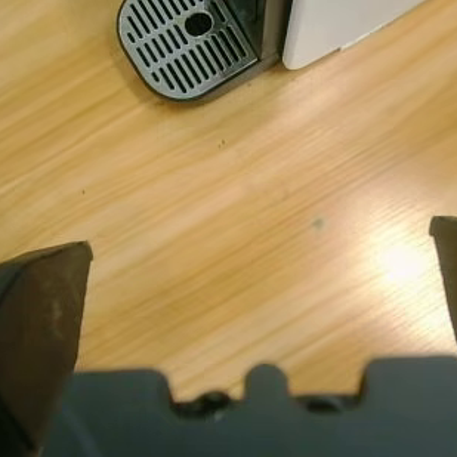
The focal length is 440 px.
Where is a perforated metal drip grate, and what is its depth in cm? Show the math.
Location: (184, 39)
Edges: (135, 64), (226, 6)
Apparent span = √((226 − 135)² + (64 − 6)²) = 108 px
Physical span ≈ 7.3 cm
Depth = focal length × physical span ÷ apparent span = 440 × 7.3 ÷ 108 = 29.7 cm
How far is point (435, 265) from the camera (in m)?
0.333
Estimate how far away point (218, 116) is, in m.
0.323
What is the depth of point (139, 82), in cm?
32.0
